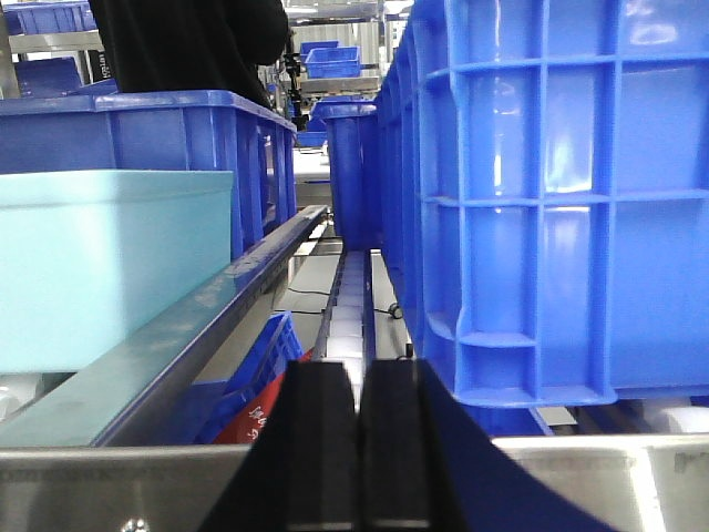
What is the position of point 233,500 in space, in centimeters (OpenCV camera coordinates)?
(-1.6, 3.3, 7.1)

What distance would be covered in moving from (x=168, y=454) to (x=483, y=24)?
185 millimetres

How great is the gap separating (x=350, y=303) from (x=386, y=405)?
389 mm

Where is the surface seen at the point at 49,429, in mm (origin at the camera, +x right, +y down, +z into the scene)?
(-114, 68, 207)

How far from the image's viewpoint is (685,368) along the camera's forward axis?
228 millimetres

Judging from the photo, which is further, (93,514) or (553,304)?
(553,304)

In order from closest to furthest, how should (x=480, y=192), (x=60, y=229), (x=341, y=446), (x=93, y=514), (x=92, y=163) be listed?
(x=341, y=446) < (x=93, y=514) < (x=480, y=192) < (x=60, y=229) < (x=92, y=163)

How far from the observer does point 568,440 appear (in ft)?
0.60

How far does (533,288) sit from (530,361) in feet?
0.10

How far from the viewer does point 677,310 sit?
225mm

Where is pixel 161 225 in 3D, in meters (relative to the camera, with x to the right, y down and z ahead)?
(-0.120, -0.014, 0.342)

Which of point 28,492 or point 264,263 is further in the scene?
point 264,263

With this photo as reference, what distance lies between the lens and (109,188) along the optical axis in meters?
0.28

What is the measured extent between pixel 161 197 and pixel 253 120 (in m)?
0.29

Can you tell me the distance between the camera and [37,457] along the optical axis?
0.589 ft

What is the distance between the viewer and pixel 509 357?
8.90 inches

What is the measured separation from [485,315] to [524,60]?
100 mm

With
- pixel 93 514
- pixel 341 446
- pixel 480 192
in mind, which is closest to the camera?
pixel 341 446

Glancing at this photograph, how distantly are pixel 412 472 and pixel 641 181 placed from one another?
17.8cm

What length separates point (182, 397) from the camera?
0.27 m

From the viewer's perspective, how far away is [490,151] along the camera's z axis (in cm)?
21.1

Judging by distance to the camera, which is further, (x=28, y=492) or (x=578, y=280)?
(x=578, y=280)

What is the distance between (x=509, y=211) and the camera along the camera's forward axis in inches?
8.38
